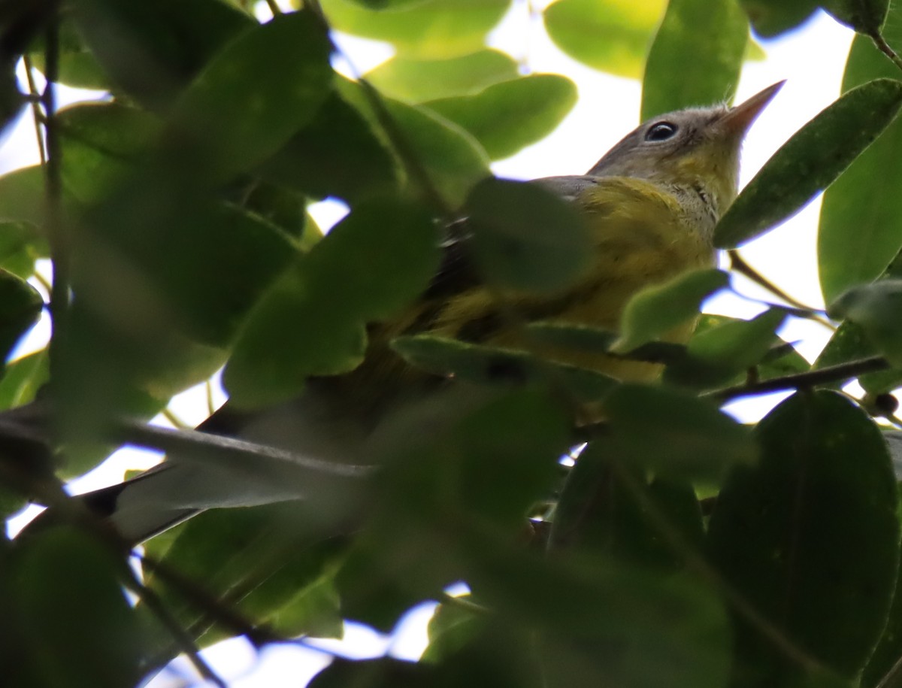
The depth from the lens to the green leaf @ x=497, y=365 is 269 millimetres.
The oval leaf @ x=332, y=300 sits 247 millimetres from the camera.
